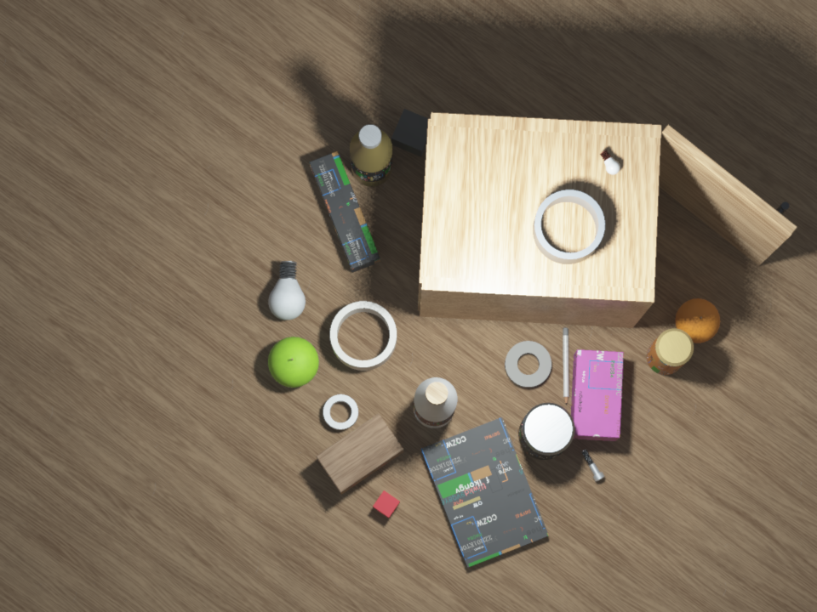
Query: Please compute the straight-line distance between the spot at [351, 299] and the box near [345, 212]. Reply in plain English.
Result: The distance of the spot at [351, 299] from the box near [345, 212] is about 0.13 metres.
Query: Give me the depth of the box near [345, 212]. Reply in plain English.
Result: The distance from the camera to the box near [345, 212] is 3.48 metres.
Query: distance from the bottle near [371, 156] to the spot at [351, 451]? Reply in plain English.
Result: Straight-line distance, the bottle near [371, 156] to the spot at [351, 451]: 0.42 metres.
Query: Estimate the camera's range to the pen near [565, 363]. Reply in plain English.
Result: In camera coordinates, the pen near [565, 363] has a depth of 3.49 metres.
